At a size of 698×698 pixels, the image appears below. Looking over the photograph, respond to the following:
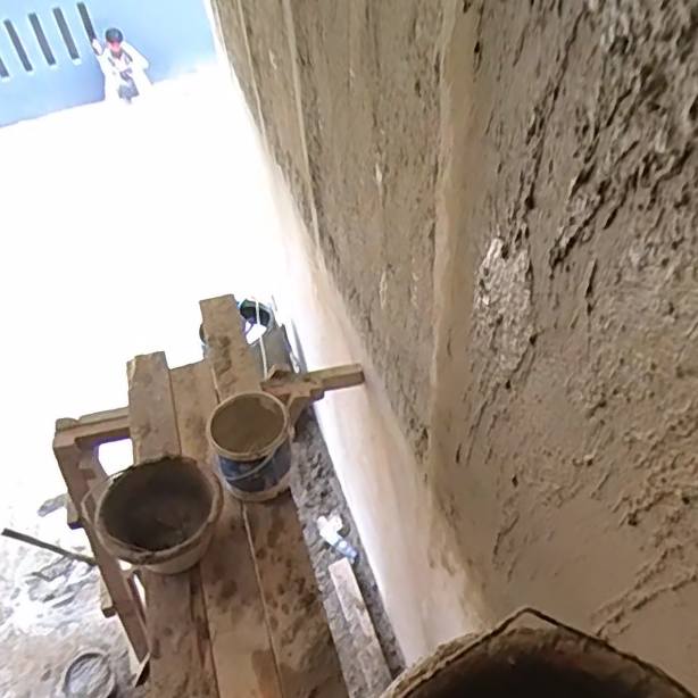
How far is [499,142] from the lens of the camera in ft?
2.23

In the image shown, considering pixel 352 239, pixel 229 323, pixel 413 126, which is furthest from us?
pixel 229 323

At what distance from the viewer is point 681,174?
1.431 feet

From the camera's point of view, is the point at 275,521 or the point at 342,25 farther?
the point at 275,521

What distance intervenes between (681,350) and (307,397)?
1.42m

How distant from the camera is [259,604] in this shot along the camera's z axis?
136.0 cm

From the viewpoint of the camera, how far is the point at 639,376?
1.812 feet

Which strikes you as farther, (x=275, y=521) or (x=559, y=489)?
(x=275, y=521)

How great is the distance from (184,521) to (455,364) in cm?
76.0

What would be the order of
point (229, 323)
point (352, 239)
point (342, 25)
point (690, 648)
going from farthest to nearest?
point (229, 323)
point (352, 239)
point (342, 25)
point (690, 648)

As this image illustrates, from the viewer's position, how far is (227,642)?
1304 millimetres

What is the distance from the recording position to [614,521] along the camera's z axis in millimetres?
669

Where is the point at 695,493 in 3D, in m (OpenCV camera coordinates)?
(0.279, 0.117, 0.522)

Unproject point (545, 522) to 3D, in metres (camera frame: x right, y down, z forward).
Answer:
(0.259, 0.229, 0.853)

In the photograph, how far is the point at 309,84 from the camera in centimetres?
157.6

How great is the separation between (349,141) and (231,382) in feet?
2.52

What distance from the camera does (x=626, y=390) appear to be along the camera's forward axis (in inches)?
22.67

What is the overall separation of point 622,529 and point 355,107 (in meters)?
0.93

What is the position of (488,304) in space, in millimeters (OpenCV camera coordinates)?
(176, -57, 816)

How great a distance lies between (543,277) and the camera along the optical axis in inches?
26.26

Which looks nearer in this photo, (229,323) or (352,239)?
(352,239)

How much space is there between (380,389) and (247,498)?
443mm

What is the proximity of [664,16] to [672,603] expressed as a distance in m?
0.50
